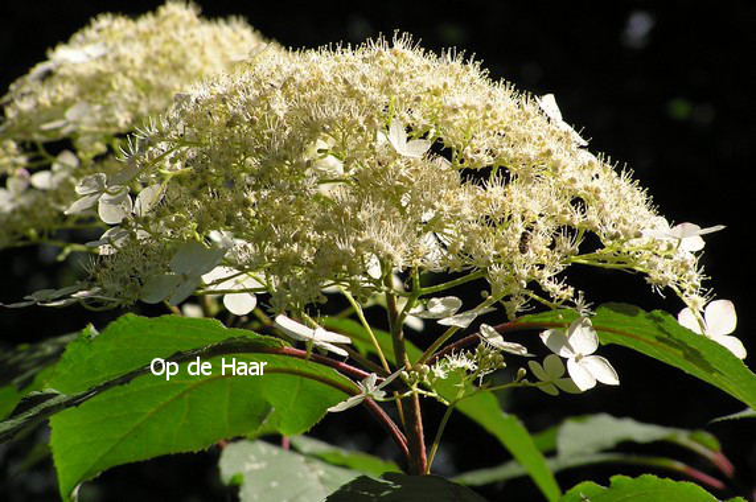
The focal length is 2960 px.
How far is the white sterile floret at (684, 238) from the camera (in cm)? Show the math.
Endpoints: (642, 234), (724, 226)
Actual size ~ 2.8 cm
Size in pixels = sqrt((724 - 642)**2 + (234 - 226)**2) = 82 px
Depth = focal length * actual size / size in pixels = 2960 * 2.8 / 82 = 101.1 cm
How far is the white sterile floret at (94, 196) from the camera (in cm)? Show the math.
Endpoints: (74, 191), (132, 205)
Actual size ~ 2.1 cm
Size in pixels = sqrt((132 - 74)**2 + (205 - 191)**2) = 60 px
Depth = focal length * actual size / size in pixels = 2960 * 2.1 / 60 = 103.6 cm
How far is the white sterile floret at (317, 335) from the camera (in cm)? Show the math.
Endpoints: (274, 318), (350, 344)
Actual size ~ 2.7 cm
Size in pixels = sqrt((350 - 274)**2 + (344 - 318)**2) = 80 px
Depth = focal length * actual size / size in pixels = 2960 * 2.7 / 80 = 99.9 cm
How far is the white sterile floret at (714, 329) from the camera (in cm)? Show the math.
Endpoints: (678, 314), (747, 354)
Actual size ~ 2.8 cm
Size in pixels = sqrt((747 - 678)**2 + (354 - 314)**2) = 80 px
Depth = focal length * actual size / size in pixels = 2960 * 2.8 / 80 = 103.6 cm
